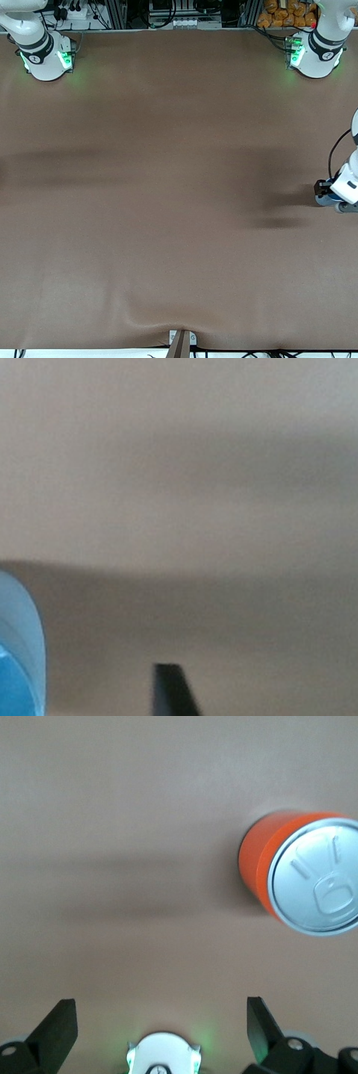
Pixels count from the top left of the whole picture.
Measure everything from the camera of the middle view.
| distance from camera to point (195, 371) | 0.28 m |
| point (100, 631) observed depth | 0.30 m |
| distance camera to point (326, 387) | 0.29 m |
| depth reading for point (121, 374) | 0.27 m |
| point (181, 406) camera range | 0.28 m |
